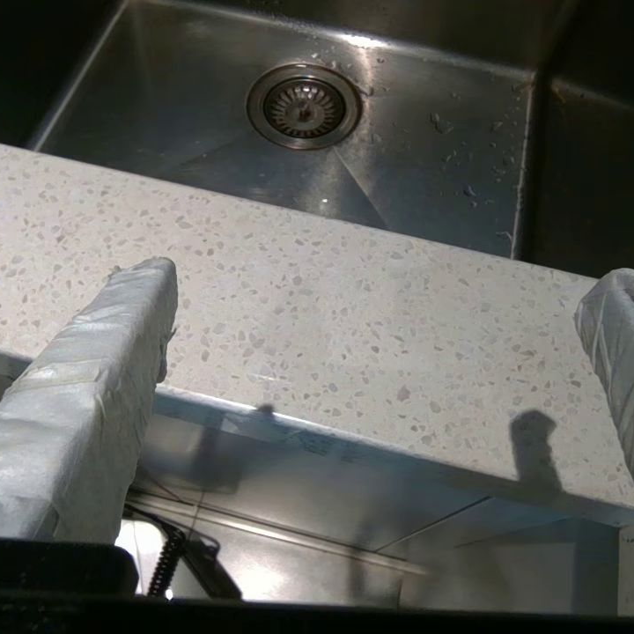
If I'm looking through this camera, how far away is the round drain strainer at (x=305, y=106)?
58.2 cm.
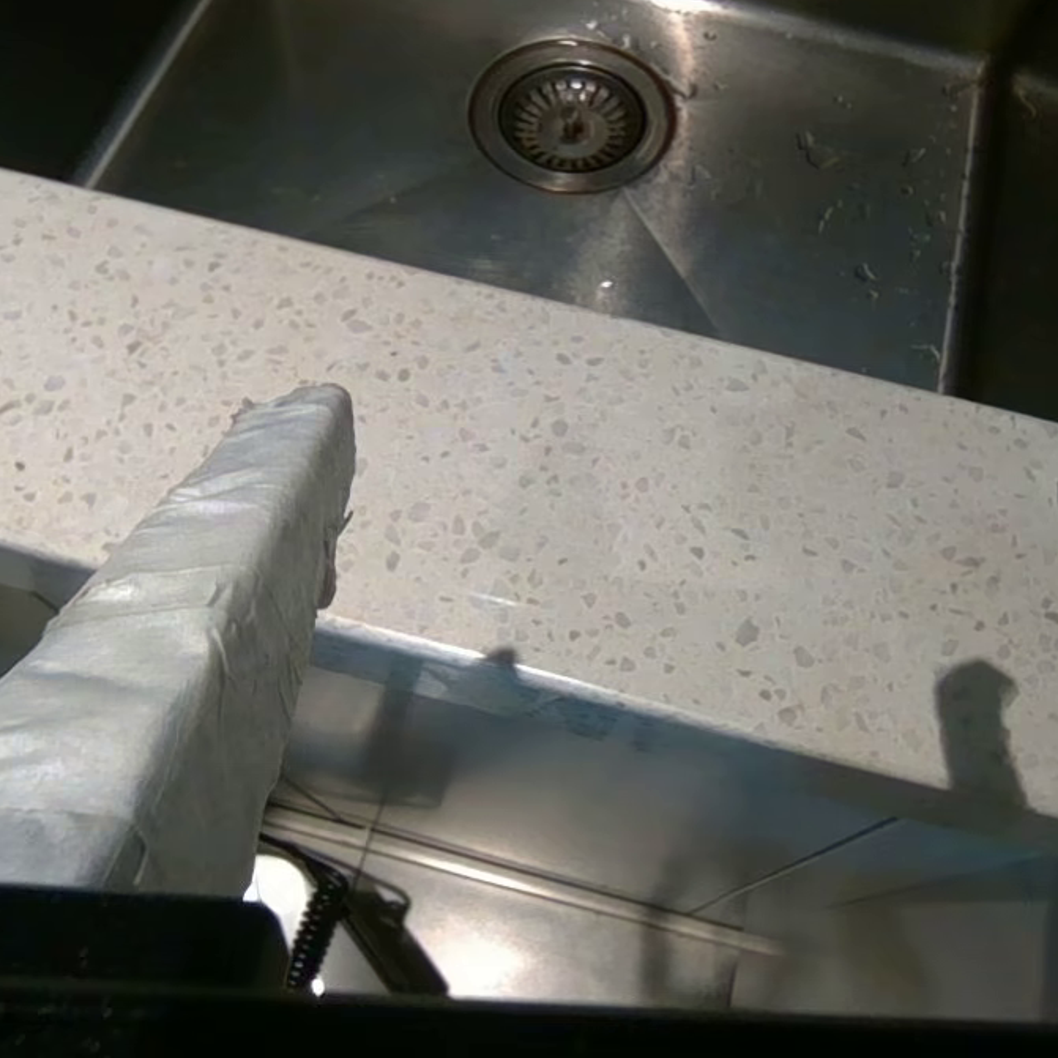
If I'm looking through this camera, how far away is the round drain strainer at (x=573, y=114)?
58.4 cm.
